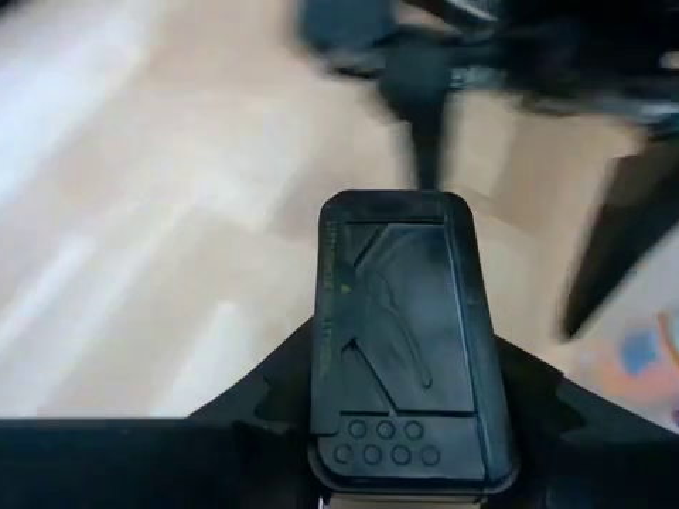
**Estimate how far from the lens the black box near <405, 344> is. Give it in meters. Roughly is fine.**
about 0.08 metres

**Which one's nearer, pixel <587, 34> or pixel <536, 263>?**
pixel <587, 34>

**Distance from pixel <146, 161> to the black box near <405, 344> in meters? Roughly is fine.**
about 0.27 metres

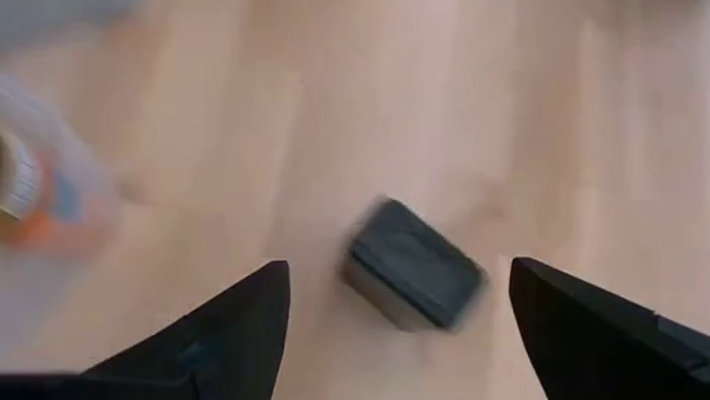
**Estimate how far from the lens the box near <415, 264> is. Give it in meters. Roughly is fine.**
about 0.19 metres

**Distance from the box near <415, 264> to pixel <171, 293> in meters? Roughly is fine.**
about 0.15 metres

